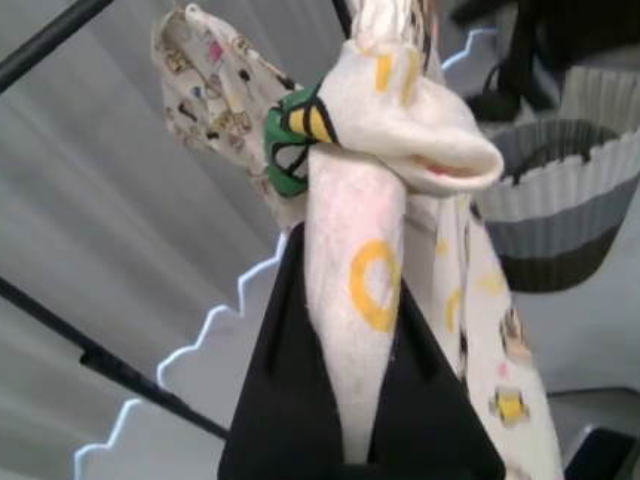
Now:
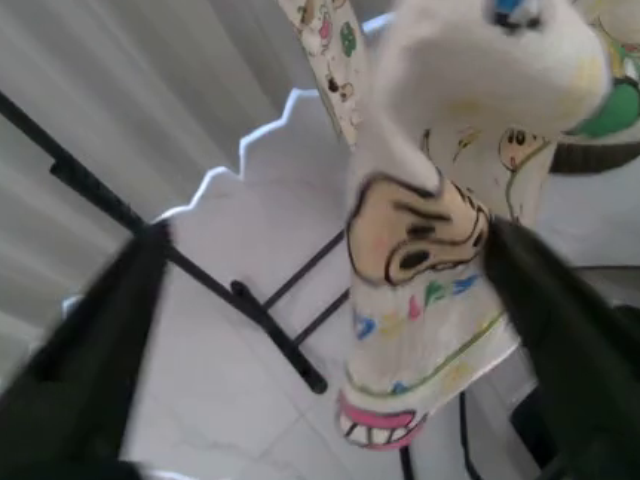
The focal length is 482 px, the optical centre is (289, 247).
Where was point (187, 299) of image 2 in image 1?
[198, 441]
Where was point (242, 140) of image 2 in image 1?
[240, 278]
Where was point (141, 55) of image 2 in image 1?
[146, 220]
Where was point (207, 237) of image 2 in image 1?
[212, 375]
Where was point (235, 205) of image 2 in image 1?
[237, 342]
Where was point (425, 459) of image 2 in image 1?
out of view
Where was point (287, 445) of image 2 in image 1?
out of view
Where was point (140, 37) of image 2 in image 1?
[144, 206]
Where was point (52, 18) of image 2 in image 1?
[69, 202]
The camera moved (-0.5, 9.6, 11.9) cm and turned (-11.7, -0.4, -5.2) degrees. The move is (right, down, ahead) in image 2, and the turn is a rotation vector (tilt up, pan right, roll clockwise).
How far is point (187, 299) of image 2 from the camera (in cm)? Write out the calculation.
Match in image 1: (198, 441)
Lens distortion: small
Corrected for the turn = (198, 441) rotated by (11.7, 0.4, 5.2) degrees = (195, 326)
Disparity in y = 326 - 299 = 27 px
Pixels from centre = 326 - 247 = 79 px
Depth = (focal length * move down - pixels from centre * move ahead) / disparity = (482 * 9.6 - 79 * 11.9) / 27 = (4627.2 - 940.1) / 27 = 3687.1 / 27 = 136.6 cm
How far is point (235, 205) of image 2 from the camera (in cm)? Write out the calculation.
Match in image 1: (237, 342)
Lens distortion: small
Corrected for the turn = (237, 342) rotated by (11.7, 0.4, 5.2) degrees = (237, 238)
Disparity in y = 238 - 205 = 33 px
Pixels from centre = 238 - 247 = -9 px
Depth = (focal length * move down - pixels from centre * move ahead) / disparity = (482 * 9.6 - (-9) * 11.9) / 33 = (4627.2 - (-107.1)) / 33 = 4734.3 / 33 = 143.5 cm
